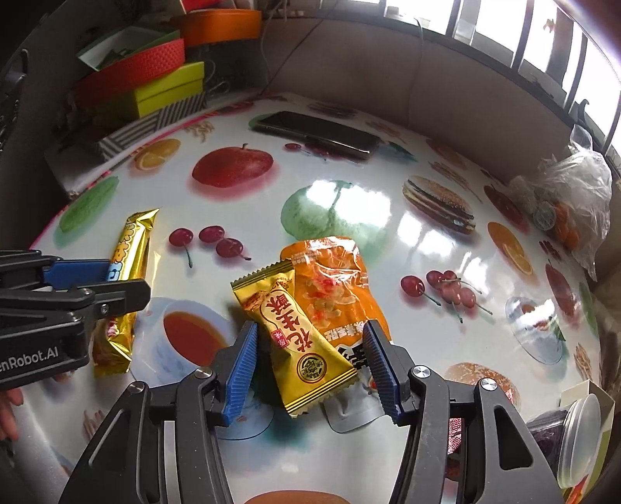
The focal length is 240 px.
**The point at [368, 80] vs the point at [307, 208]: how much deeper into the scene is the first (millimeters)? Format: JSON**
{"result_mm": 166}

**The point at [337, 74] vs the point at [115, 331]: how much deeper into the scene is the first (millimeters)? Format: JSON**
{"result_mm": 281}

**What's the camera's distance to the point at [172, 266] (millimeters)? Format: JSON**
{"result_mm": 147}

**What's the camera depth reading for the point at [276, 335] (millimeters)? Format: JSON**
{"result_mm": 110}

**Let me know the depth of the point at [490, 369]. (Unit: millimeters) Format: JSON**
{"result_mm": 123}

**dist the point at [368, 80] to the point at [490, 369] (millimeters)? Format: JSON**
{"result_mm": 498}

**How far off is the point at [337, 74] from the point at [276, 335] (millimeters)? Format: JSON**
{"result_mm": 498}

